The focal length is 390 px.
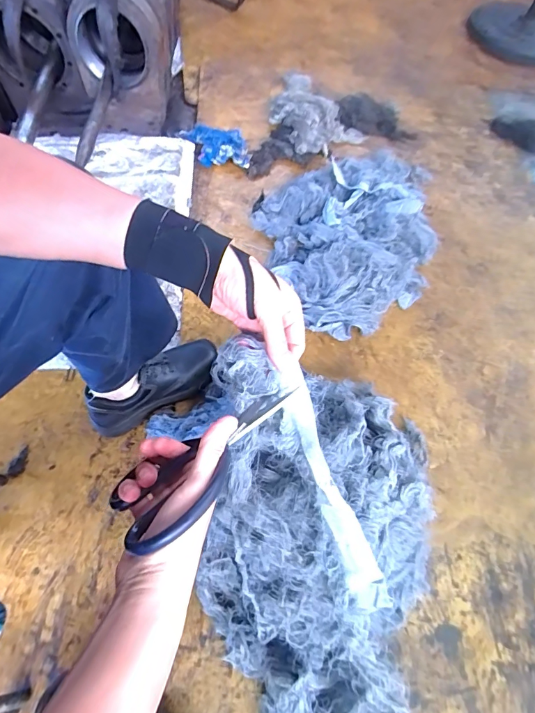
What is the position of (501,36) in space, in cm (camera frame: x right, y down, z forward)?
(81.9, -111.8, 137.8)

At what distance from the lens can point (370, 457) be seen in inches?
23.13

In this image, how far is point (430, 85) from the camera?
1.245m

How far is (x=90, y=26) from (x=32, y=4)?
162 mm

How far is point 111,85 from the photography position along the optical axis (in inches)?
40.55

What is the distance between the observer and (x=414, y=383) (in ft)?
2.721

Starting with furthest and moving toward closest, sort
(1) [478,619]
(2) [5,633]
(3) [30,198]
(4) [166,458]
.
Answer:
(1) [478,619] → (2) [5,633] → (4) [166,458] → (3) [30,198]

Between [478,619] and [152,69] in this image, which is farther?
[152,69]

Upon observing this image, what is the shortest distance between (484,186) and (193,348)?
37.37 inches

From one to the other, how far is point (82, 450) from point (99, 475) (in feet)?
0.192

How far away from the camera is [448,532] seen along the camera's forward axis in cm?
70.1

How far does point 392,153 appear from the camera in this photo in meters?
1.118

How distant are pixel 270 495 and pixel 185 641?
11.38 inches

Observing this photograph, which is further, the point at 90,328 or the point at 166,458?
the point at 90,328

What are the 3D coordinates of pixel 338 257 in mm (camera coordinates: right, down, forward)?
(156, -217, 870)

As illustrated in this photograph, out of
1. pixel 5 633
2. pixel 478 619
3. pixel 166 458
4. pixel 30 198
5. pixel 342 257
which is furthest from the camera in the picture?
pixel 342 257

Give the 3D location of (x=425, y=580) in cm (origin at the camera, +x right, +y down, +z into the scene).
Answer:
(24.2, 34.3, 60.4)

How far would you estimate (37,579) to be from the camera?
62.2 centimetres

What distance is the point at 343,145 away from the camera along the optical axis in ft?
3.780

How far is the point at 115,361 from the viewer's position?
548mm

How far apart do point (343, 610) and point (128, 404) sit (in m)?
0.452

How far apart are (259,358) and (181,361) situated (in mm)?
431

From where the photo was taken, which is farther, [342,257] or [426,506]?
[342,257]
